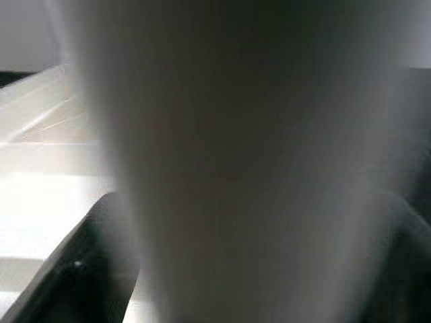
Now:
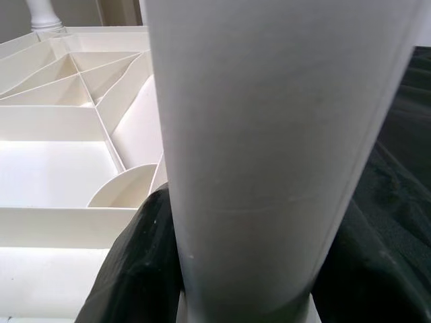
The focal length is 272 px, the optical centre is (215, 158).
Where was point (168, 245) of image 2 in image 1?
on the gripper
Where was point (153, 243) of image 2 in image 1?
on the gripper
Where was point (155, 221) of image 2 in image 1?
on the gripper
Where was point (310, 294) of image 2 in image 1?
out of view
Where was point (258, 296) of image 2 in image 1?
out of view
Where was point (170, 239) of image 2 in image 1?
on the gripper
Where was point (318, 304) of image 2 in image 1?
out of view
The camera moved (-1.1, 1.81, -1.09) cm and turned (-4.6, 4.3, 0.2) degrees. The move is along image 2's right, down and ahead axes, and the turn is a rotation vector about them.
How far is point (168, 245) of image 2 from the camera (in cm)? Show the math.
In image 1: it moves with the camera, so can't triangulate
Estimated depth: about 5.9 cm
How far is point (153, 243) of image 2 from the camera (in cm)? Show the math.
In image 1: it moves with the camera, so can't triangulate
Estimated depth: about 5.8 cm
